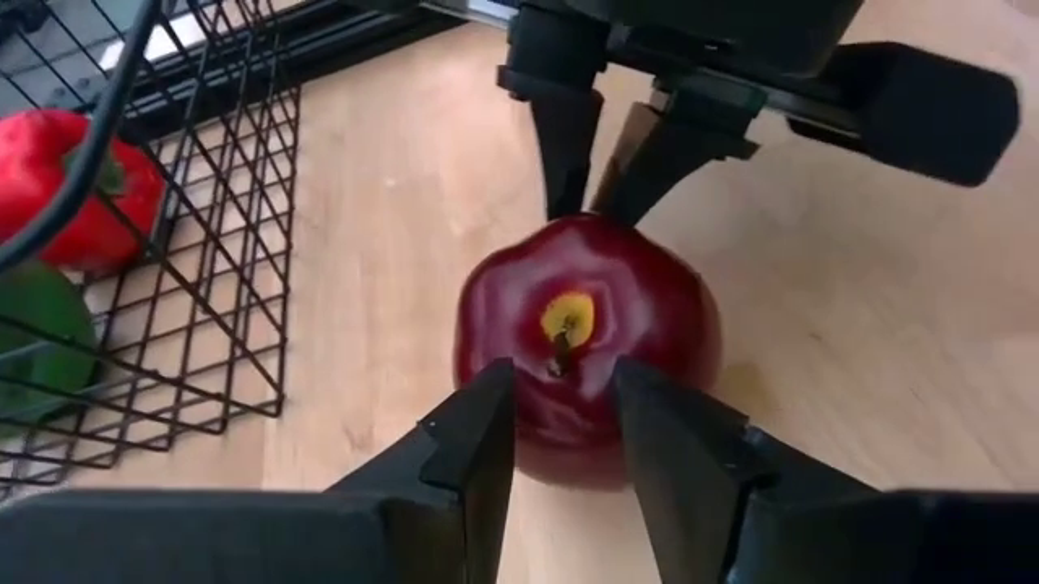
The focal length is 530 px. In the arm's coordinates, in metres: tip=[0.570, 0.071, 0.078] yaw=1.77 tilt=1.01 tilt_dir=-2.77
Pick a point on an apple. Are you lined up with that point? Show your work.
Apple: pixel (578, 299)
Where the gripper would land if it went straight down: (575, 397)
Offset right in the image ≈ 0.003 m
Offset up in the image ≈ 0.021 m
Image right, in the arm's axes = (cos(yaw), sin(yaw)) = (cos(1.77), sin(1.77)) = (-0.198, 0.980)
Image up, in the arm's axes = (-sin(yaw), cos(yaw)) = (-0.980, -0.198)
Move = offset right × image right + offset up × image up = 0.003 × (-0.198, 0.980) + 0.021 × (-0.980, -0.198) = (-0.021, -0.001) m
Goal = tip + move = (0.570, 0.071) + (-0.021, -0.001) = (0.549, 0.070) m
Distance to move = √((-0.021)² + (-0.001)²) = 0.021 m
Lined up (within 0.02 m)? 0.021 ≥ 0.02, so no
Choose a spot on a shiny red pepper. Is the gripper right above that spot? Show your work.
Shiny red pepper: pixel (94, 244)
Where the gripper would land if it went straight down: (575, 397)
Offset right in the image ≈ -0.240 m
Offset up in the image ≈ 0.125 m
Image right, in the arm's axes = (cos(yaw), sin(yaw)) = (cos(1.77), sin(1.77)) = (-0.198, 0.980)
Image up, in the arm's axes = (-sin(yaw), cos(yaw)) = (-0.980, -0.198)
Move = offset right × image right + offset up × image up = -0.240 × (-0.198, 0.980) + 0.125 × (-0.980, -0.198) = (-0.075, -0.260) m
Goal = tip + move = (0.570, 0.071) + (-0.075, -0.260) = (0.495, -0.189) m
Distance to move = √((-0.075)² + (-0.260)²) = 0.271 m
Lined up (within 0.02 m)? 0.271 ≥ 0.02, so no
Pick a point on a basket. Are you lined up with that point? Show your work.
Basket: pixel (192, 323)
Where the gripper would land if it went straight down: (575, 397)
Offset right in the image ≈ -0.193 m
Offset up in the image ≈ 0.090 m
Image right, in the arm's axes = (cos(yaw), sin(yaw)) = (cos(1.77), sin(1.77)) = (-0.198, 0.980)
Image up, in the arm's axes = (-sin(yaw), cos(yaw)) = (-0.980, -0.198)
Move = offset right × image right + offset up × image up = -0.193 × (-0.198, 0.980) + 0.090 × (-0.980, -0.198) = (-0.050, -0.207) m
Goal = tip + move = (0.570, 0.071) + (-0.050, -0.207) = (0.520, -0.136) m
Distance to move = √((-0.050)² + (-0.207)²) = 0.213 m
Lined up (within 0.02 m)? 0.213 ≥ 0.02, so no
